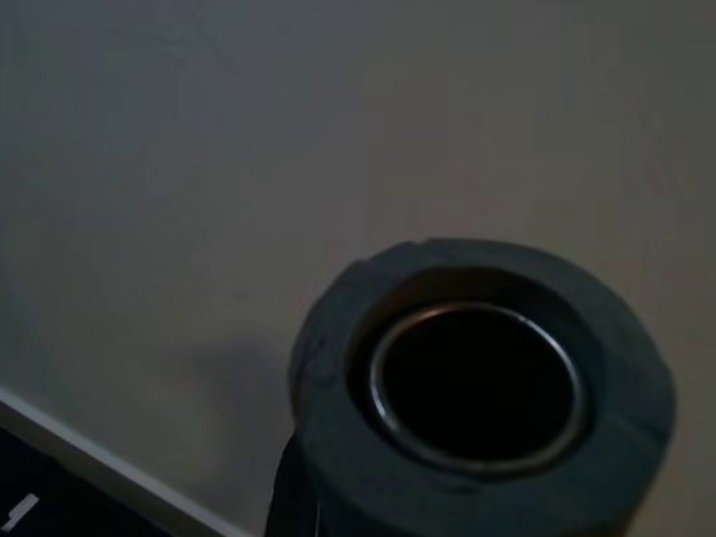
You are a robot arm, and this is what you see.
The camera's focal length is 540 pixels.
The distance between the lens and point x=228, y=201 is 0.417m.
From point x=392, y=19 to point x=145, y=347 it is 0.417m.
Along the camera's viewing axis, point x=319, y=347 is 0.065m out.
Between point x=228, y=201 and point x=467, y=142, the distance is 0.191m.
Relative to the camera, point x=145, y=347 sits at a depth of 0.564m.
The distance of point x=319, y=347 from point x=613, y=173 is about 0.292m.
The camera is separated from point x=392, y=19 by 0.302m.
